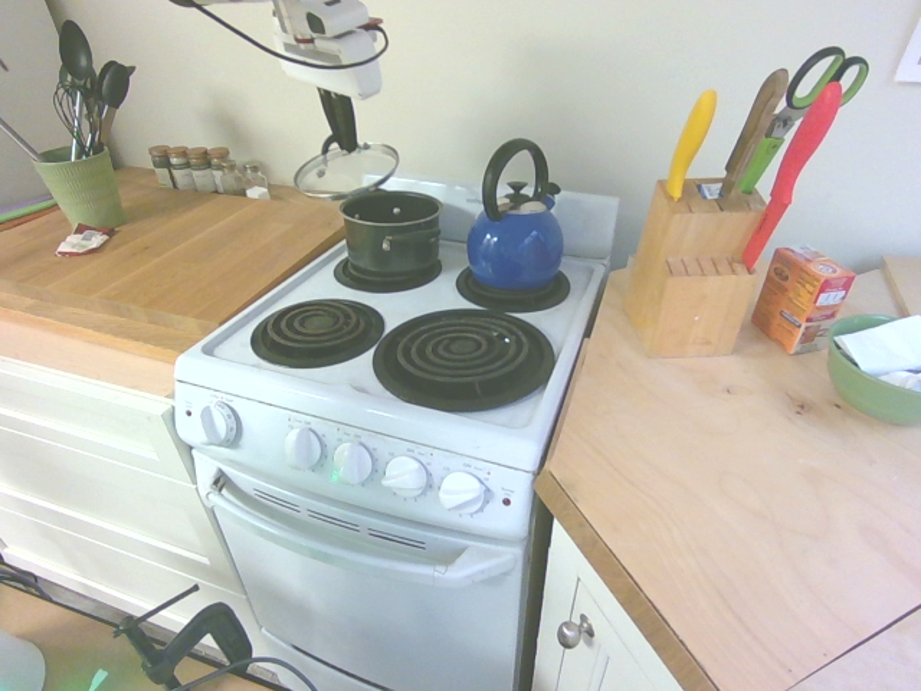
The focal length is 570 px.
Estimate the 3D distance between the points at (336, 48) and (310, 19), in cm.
4.3
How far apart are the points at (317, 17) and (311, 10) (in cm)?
1.6
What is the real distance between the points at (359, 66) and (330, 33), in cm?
4.8
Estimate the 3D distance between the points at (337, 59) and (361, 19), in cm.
5.8
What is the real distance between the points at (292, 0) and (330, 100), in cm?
13.5
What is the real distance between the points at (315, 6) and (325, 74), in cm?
8.6
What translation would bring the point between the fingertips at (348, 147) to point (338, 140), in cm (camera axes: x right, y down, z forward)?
-1.2, -0.6, -1.3
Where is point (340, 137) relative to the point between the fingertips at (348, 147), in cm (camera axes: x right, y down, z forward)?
-0.9, -0.8, -2.1
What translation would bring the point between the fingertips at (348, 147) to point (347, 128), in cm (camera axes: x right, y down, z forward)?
0.4, -1.6, -3.3
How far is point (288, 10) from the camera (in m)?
0.691
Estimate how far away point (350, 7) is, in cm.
68.4
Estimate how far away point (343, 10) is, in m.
0.679
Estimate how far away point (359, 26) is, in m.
0.692
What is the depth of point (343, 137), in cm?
82.9
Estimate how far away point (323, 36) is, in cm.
68.5
